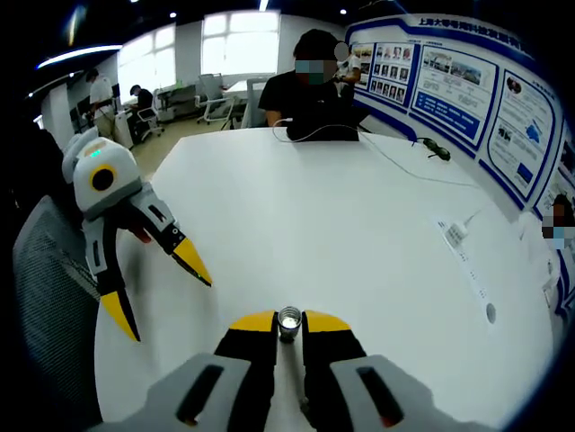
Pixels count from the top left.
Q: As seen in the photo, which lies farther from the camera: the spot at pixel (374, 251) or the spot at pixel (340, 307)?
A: spot at pixel (374, 251)
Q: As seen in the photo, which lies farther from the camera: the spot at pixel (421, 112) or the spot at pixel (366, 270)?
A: spot at pixel (421, 112)
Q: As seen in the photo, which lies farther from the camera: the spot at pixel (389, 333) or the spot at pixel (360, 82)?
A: spot at pixel (360, 82)
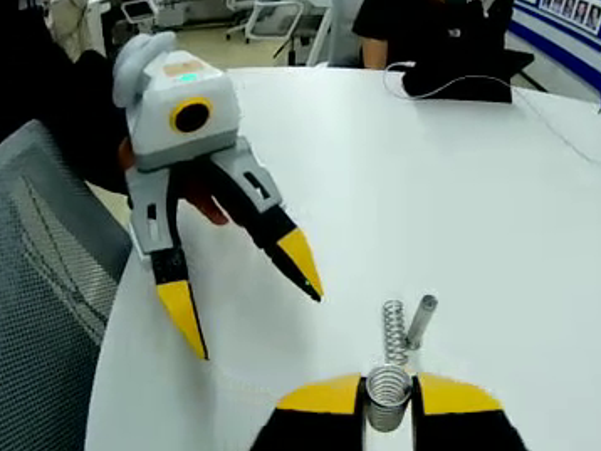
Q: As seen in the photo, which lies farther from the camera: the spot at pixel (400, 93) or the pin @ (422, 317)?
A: spot at pixel (400, 93)
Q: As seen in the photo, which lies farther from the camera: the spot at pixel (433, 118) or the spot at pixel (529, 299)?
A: spot at pixel (433, 118)
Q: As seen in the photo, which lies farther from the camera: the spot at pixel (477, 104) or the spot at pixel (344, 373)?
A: spot at pixel (477, 104)
